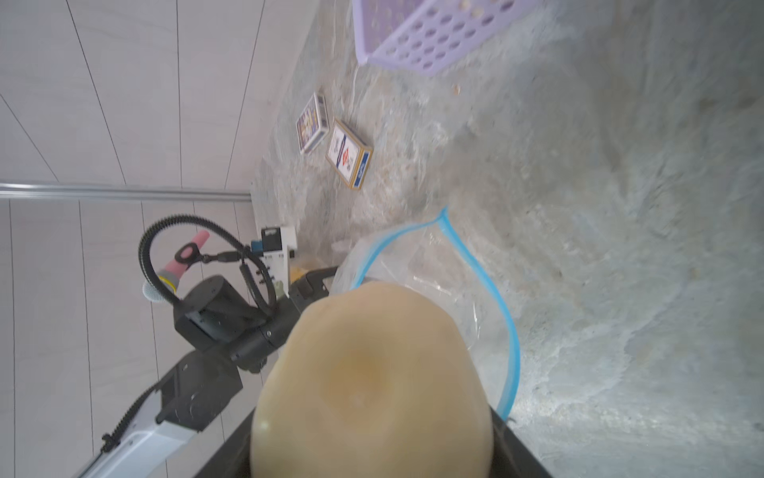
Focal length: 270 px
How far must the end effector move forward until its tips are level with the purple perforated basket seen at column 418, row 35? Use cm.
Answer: 18
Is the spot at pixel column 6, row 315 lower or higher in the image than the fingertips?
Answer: higher
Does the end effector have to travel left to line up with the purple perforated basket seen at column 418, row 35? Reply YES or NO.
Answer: NO
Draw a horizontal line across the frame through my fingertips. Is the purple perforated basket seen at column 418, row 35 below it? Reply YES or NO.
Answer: NO
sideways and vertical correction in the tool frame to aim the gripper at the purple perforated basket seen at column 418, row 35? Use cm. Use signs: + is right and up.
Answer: 3, 13
